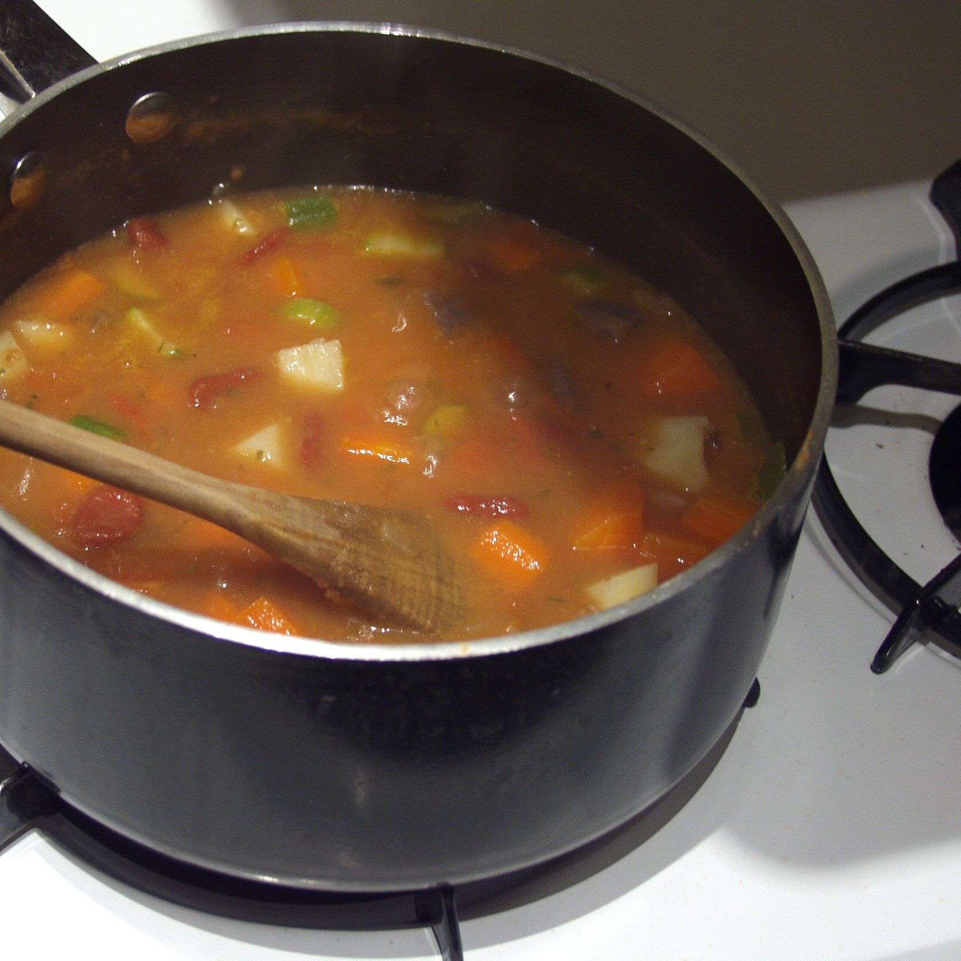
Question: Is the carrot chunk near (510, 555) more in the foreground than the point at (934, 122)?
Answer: Yes

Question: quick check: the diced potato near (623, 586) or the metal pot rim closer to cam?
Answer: The metal pot rim

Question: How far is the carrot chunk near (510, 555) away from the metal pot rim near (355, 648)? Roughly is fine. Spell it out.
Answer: Thirteen centimetres

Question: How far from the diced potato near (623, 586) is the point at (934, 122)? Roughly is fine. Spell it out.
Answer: Twenty-three centimetres

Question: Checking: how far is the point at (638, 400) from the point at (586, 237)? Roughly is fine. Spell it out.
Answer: Six centimetres

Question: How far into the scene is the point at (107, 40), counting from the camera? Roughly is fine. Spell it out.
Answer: Sixty centimetres

